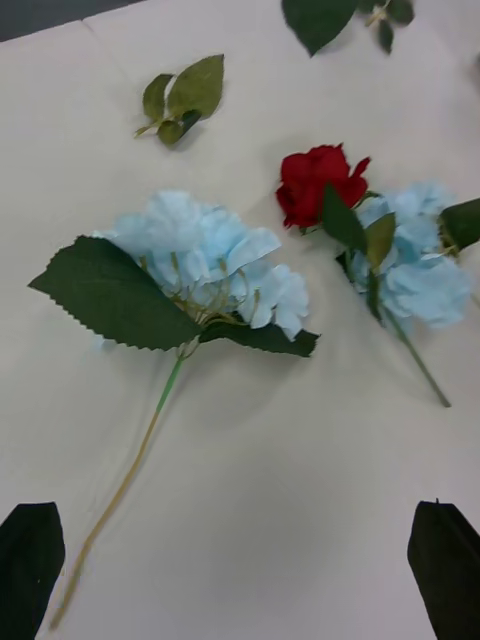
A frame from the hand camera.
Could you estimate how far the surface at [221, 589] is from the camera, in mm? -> 303 millimetres
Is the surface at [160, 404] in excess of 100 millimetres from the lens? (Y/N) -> Y
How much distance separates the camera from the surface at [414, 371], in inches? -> 16.4 inches
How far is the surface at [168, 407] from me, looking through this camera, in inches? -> 12.4 inches
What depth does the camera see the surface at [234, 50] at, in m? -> 0.407 metres
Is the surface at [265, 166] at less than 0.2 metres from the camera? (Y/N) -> N
